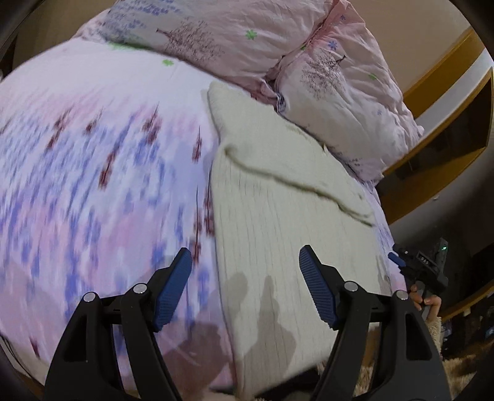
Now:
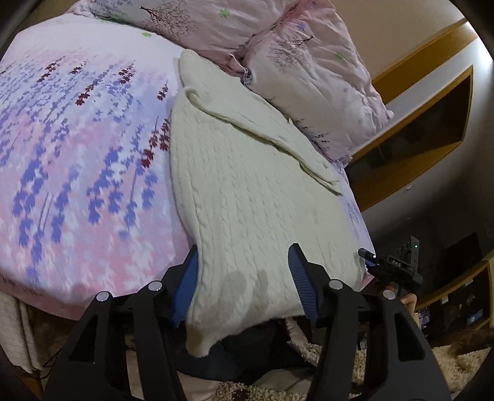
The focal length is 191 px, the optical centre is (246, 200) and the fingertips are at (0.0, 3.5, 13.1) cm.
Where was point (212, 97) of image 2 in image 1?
[251, 148]
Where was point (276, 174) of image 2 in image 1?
[318, 230]
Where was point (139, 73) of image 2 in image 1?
[166, 123]
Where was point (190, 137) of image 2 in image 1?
[235, 214]
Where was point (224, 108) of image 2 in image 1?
[264, 160]
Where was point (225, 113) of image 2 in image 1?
[266, 166]
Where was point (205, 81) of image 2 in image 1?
[241, 127]
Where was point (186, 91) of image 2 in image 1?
[224, 149]
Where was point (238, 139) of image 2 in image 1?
[281, 198]
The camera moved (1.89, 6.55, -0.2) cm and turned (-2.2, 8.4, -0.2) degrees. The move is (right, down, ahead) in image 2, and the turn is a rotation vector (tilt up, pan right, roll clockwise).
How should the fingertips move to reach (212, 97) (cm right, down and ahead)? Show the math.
Same point in image 1: (251, 148)
Lens distortion: too large to triangulate
Estimated depth ~ 23.6 cm
Right of the camera ~ -4.7 cm
Down from the camera ~ -14.4 cm
Offset = (right, down, depth) - fingertips = (-4.7, -14.4, 23.6) - (0.0, 3.5, 13.1) = (-4.7, -17.9, 10.5) cm
Between the fingers? no
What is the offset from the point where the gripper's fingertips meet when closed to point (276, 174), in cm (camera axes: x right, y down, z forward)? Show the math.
Same point in image 1: (318, 230)
Lens distortion: small
With the camera's turn undone = (318, 230) rotated by (2.2, -8.4, 0.2) degrees = (287, 222)
Disparity in y = 222 - 174 = 48 px
Pixels from centre = 222 - 200 = 22 px
Depth = (focal length * move down - pixels from centre * move ahead) / disparity = (191 * 6.55 - 22 * (-0.2)) / 48 = (1251.05 - (-4.4)) / 48 = 1255.45 / 48 = 26.2 cm
Right of the camera = (x - centre x) * depth / focal length = (276 - 246) * 26.2 / 191 = 4.1 cm
Down from the camera = (y - centre y) * depth / focal length = (174 - 200) * 26.2 / 191 = -3.6 cm
Offset = (right, down, depth) - fingertips = (4.1, -3.6, 26.2) - (0.0, 3.5, 13.1) = (4.1, -7.1, 13.1) cm
Between the fingers? no
